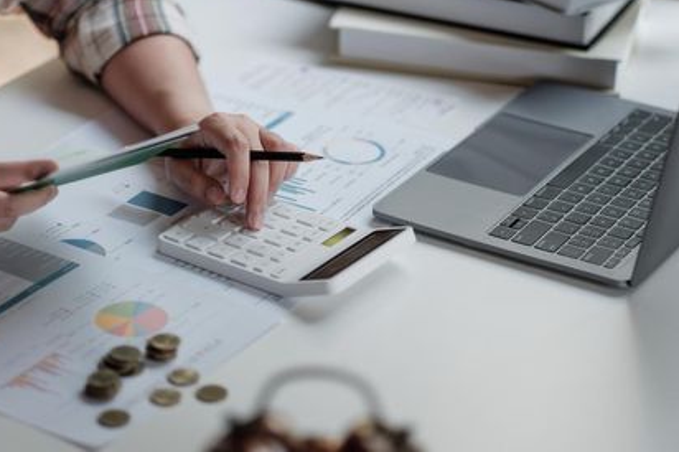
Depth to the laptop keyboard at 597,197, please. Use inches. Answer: ~58.0 in
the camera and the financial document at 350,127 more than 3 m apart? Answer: No
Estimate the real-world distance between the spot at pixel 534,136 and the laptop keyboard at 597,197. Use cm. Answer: ~11.7 cm
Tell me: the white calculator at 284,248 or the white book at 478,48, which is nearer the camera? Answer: The white calculator
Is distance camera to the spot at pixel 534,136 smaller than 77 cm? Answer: No
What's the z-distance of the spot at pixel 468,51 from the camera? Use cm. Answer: ~169.2 cm
